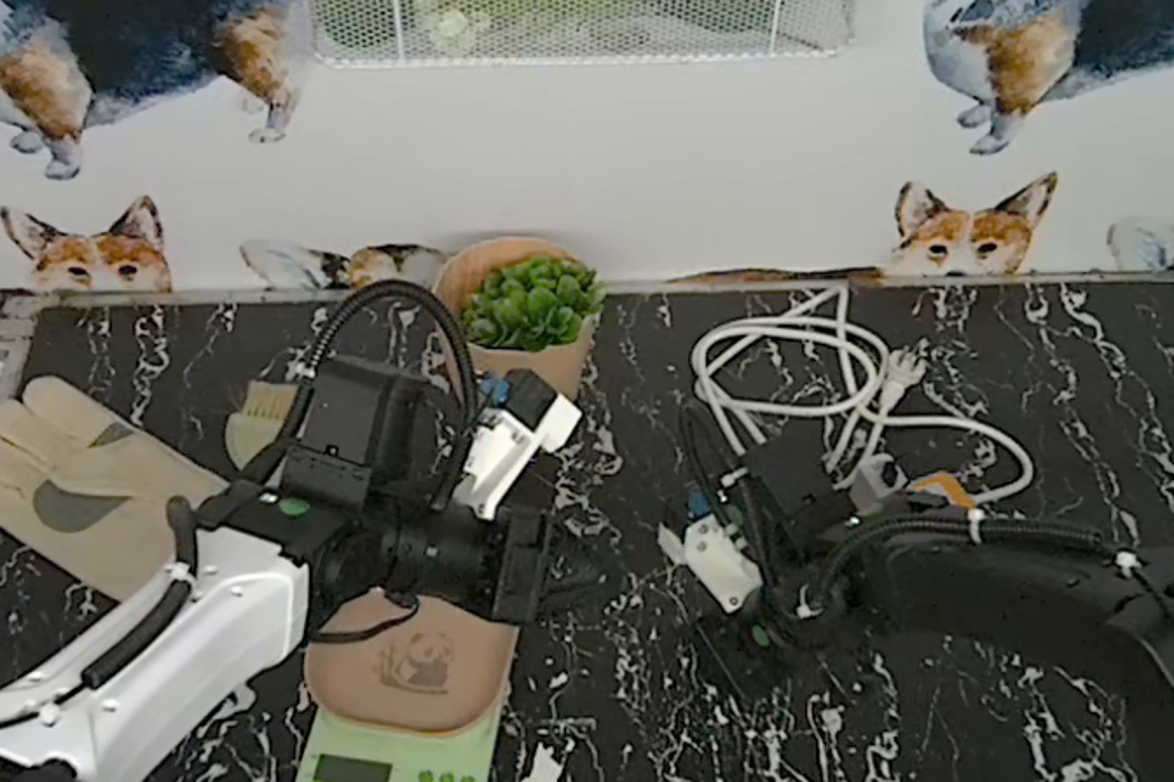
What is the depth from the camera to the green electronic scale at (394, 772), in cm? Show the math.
Edge pixels: (296, 767), (491, 776)
True span: about 13.8 cm
Span in pixels = sqrt((491 - 296)^2 + (776 - 767)^2) = 195 px
Focal length: about 1310 px
Depth = focal length * true span / span in pixels = 1310 * 13.8 / 195 = 92.7 cm
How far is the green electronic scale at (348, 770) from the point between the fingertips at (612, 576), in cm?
25.5
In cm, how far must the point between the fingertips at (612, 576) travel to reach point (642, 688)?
18.7
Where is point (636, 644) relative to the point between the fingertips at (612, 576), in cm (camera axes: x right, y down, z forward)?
2.8, 7.6, 18.3
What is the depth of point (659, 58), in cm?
93.5
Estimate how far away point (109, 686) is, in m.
0.518
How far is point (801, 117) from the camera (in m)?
1.141
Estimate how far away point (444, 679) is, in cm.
94.5
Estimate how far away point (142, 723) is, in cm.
52.5
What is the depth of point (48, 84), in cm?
109.6
